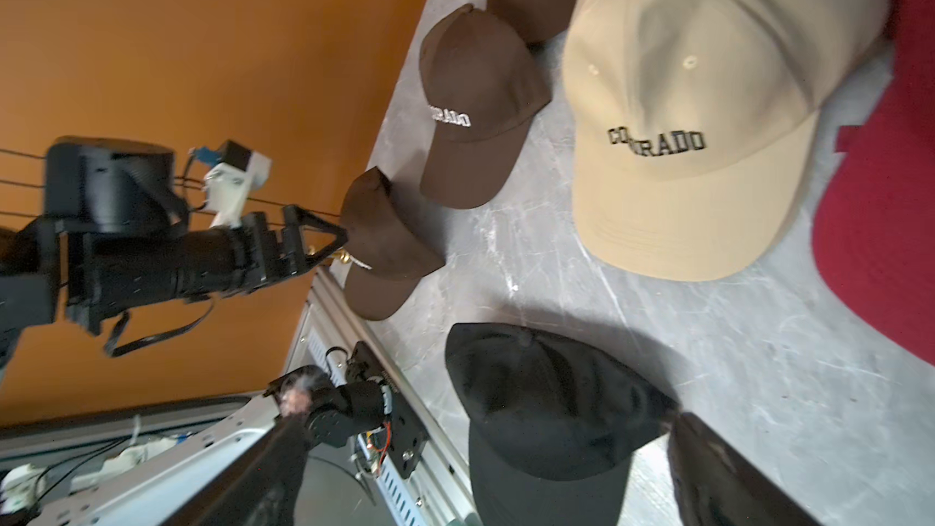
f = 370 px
<question>how far should the hand go to the side and up or down to be in front of the red cap @ (921, 214)</question>
<answer>Pointing the fingers straight at the red cap @ (921, 214) calls for a shift of 23.7 centimetres to the right and 0.2 centimetres up.</answer>
<question>how far should the hand go to the side and up or down to be in front of the beige cap @ (731, 6)</question>
<answer>Pointing the fingers straight at the beige cap @ (731, 6) calls for a shift of 14.3 centimetres to the right and 9.8 centimetres up.</answer>
<question>How far does the arm still need to advance before the fingertips are even with the red cap @ (921, 214)?</question>
<answer>For the fingertips to be even with the red cap @ (921, 214), the arm must advance 12.2 centimetres.</answer>
<question>How far in the gripper's pointing direction does the beige cap @ (731, 6) lie beyond the fingertips?</question>
<answer>For the fingertips to be even with the beige cap @ (731, 6), the arm must advance 18.9 centimetres.</answer>
